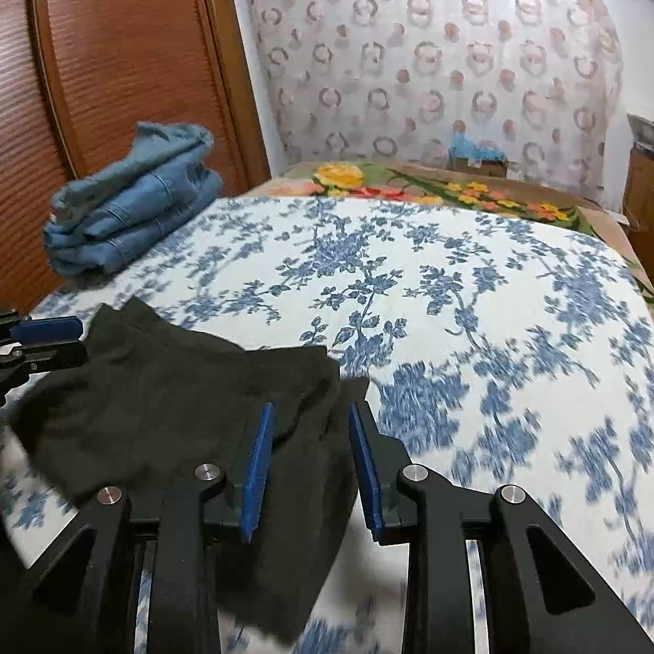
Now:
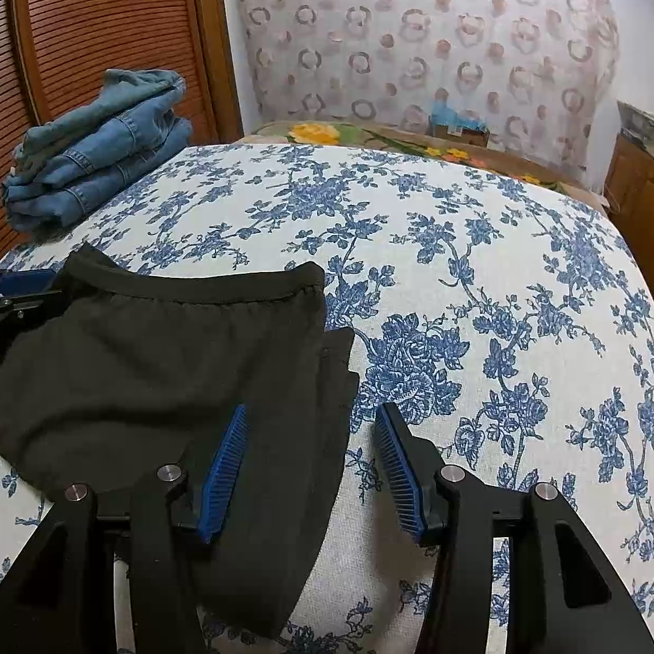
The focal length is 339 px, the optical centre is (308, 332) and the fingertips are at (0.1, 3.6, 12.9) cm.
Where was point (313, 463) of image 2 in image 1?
[331, 501]
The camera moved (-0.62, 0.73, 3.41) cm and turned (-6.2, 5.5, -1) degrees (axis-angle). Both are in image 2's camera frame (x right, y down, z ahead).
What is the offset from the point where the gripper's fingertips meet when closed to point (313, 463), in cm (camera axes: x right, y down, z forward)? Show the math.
In image 1: (331, 501)
Lens distortion: too large to triangulate
Depth by eye ≈ 12.3 cm
Right of the camera ≈ 0.2 cm
Down from the camera ≈ 5.1 cm
From the fingertips = (right, down, depth) - fingertips = (0.2, 5.1, 12.3) - (0.1, 3.6, 12.9) = (0.1, 1.5, -0.6) cm
Between the fingers? maybe
